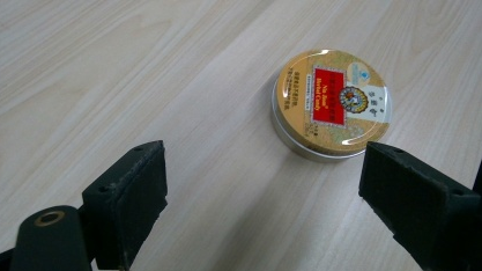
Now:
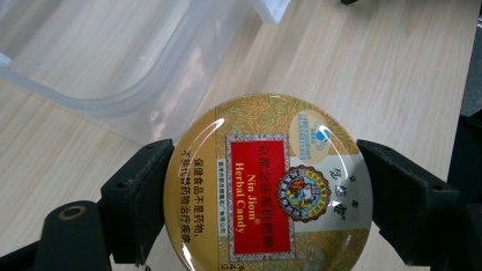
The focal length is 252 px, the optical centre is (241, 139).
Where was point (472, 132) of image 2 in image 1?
out of view
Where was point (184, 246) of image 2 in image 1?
moved
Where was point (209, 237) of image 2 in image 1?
moved
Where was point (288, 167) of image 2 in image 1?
moved
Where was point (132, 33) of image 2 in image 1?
out of view
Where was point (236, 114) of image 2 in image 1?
moved
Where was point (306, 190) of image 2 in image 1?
moved
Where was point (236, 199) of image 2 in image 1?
moved
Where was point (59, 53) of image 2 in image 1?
out of view
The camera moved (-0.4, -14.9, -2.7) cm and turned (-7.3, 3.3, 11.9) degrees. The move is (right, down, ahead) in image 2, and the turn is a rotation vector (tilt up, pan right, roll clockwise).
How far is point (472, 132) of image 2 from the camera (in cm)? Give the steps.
In image 1: out of view, so can't triangulate
Depth by eye ≈ 35.9 cm
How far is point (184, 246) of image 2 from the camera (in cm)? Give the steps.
In image 1: it moved, so can't triangulate
Depth by eye ≈ 7.2 cm
